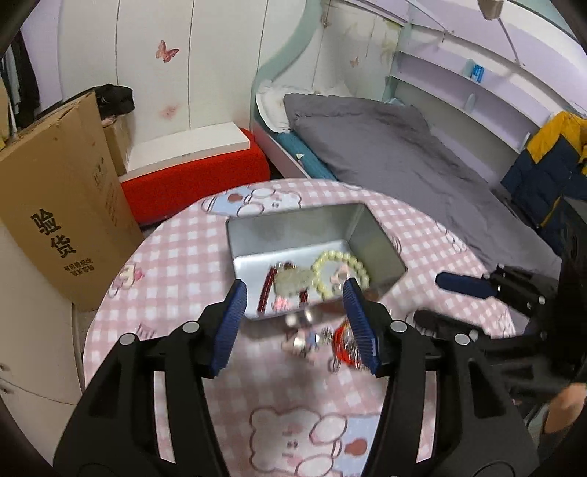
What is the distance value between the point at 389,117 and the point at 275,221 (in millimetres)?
1340

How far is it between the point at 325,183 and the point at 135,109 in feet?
3.81

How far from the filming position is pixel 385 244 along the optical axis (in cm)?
20.6

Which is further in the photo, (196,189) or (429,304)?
(196,189)

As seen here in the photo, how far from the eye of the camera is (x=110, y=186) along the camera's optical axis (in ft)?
2.01

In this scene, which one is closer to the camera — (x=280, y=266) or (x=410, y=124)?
(x=280, y=266)

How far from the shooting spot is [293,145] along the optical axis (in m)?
1.01

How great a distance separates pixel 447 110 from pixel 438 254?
5.063 ft

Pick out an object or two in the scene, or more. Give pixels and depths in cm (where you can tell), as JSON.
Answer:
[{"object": "checked tablecloth", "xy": [176, 264], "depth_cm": 22.4}, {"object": "dark red bead string", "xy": [269, 282]}, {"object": "pearl bracelet", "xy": [341, 271]}, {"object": "metal tin", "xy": [293, 224], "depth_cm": 22.5}]

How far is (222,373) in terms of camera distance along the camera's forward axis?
0.520 ft

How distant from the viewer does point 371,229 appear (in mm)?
226

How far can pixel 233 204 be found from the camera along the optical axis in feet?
0.97

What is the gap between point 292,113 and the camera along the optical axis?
41.58 inches

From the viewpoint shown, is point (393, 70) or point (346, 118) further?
point (393, 70)

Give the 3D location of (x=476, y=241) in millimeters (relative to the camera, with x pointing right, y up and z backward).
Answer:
(655, -56, -631)

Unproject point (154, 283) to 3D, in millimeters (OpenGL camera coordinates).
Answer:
(-150, -61, -202)

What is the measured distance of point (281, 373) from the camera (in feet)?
0.55

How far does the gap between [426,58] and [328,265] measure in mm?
1830
